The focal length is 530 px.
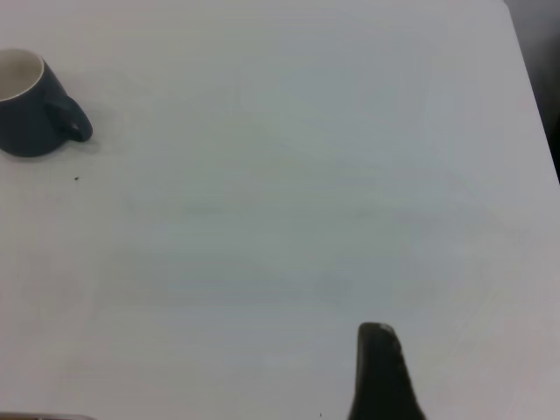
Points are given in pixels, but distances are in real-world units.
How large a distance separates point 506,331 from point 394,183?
0.592 feet

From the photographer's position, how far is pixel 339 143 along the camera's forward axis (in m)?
0.593

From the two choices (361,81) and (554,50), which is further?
(554,50)

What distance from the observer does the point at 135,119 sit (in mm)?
617

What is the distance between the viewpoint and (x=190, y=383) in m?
0.458

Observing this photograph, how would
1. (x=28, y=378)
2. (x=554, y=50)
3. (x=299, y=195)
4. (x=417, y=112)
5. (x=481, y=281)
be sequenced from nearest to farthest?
1. (x=28, y=378)
2. (x=481, y=281)
3. (x=299, y=195)
4. (x=417, y=112)
5. (x=554, y=50)

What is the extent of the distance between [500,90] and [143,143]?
41.9 centimetres

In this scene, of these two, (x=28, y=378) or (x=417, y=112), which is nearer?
(x=28, y=378)

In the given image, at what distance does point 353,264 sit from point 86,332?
255 mm

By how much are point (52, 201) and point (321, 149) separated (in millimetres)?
291

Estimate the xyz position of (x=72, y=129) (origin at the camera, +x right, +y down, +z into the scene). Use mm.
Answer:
(-216, -91, 570)

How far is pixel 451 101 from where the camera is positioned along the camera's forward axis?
0.624 meters

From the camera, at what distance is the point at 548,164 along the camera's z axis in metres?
0.573

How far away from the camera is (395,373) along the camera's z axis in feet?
0.335

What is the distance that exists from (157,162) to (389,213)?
25.6cm

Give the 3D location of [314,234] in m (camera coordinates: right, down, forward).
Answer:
(0.039, 0.020, 0.533)

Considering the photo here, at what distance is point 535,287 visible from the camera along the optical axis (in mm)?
500

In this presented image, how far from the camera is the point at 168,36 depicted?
0.690 meters

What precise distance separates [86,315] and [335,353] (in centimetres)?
22.9

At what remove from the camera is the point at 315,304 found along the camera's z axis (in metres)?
0.493

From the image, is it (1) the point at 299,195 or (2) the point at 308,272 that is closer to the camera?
(2) the point at 308,272

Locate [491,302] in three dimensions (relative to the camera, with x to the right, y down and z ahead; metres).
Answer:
(0.198, 0.081, 0.493)

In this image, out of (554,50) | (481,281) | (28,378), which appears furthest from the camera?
(554,50)
